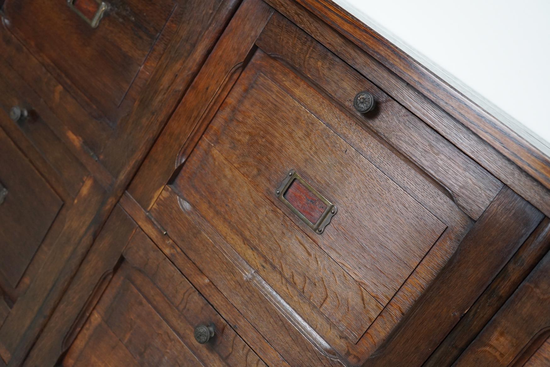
The longest side of the brass label holder @ x=316, y=195 is approximately 6.8 cm.
